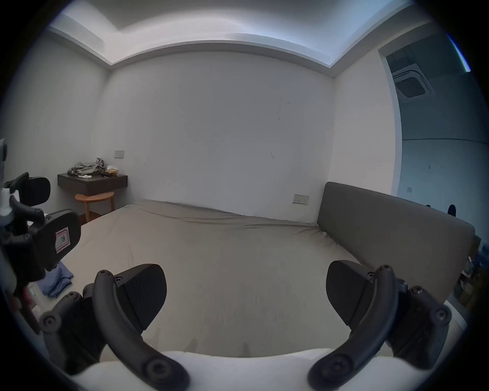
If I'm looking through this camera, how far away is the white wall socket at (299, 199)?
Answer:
roughly 147.1 centimeters
